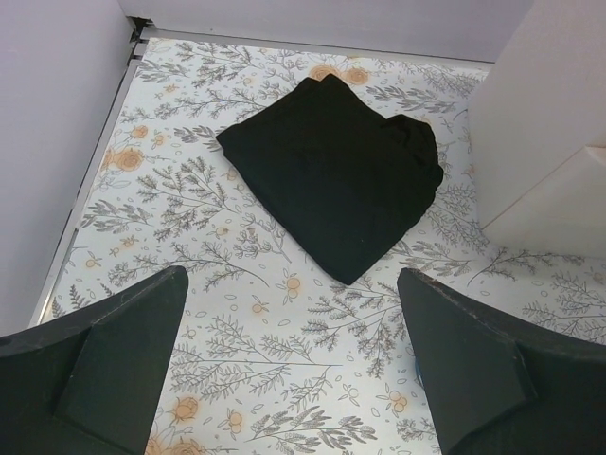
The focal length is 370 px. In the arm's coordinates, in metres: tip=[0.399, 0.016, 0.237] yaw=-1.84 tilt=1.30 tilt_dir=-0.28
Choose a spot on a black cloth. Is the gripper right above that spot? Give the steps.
Black cloth: at (347, 177)
Spot straight below the gripper: (288, 345)
Offset right in the picture ≈ 0.060 m
Offset up in the picture ≈ 0.166 m
Picture right, in the arm's axes = (cos(yaw), sin(yaw)) = (cos(-1.84), sin(-1.84)) = (-0.266, -0.964)
Picture up, in the arm's axes = (-sin(yaw), cos(yaw)) = (0.964, -0.266)
Move = offset right × picture right + offset up × picture up = 0.060 × (-0.266, -0.964) + 0.166 × (0.964, -0.266) = (0.144, -0.102) m
Target = tip + move = (0.399, 0.016) + (0.144, -0.102) = (0.543, -0.086) m
Distance to move = √(0.144² + (-0.102)²) = 0.176 m
Lined up (within 0.02 m)? 0.176 ≥ 0.02, so no
